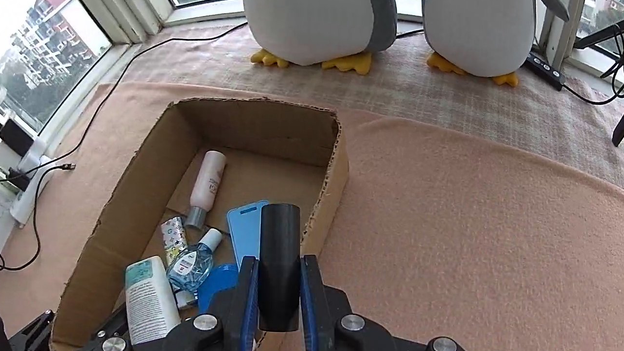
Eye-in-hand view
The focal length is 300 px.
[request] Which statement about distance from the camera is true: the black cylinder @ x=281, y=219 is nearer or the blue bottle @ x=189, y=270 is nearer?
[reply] The black cylinder is nearer
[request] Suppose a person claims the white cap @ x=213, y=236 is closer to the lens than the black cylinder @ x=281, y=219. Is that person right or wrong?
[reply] Wrong
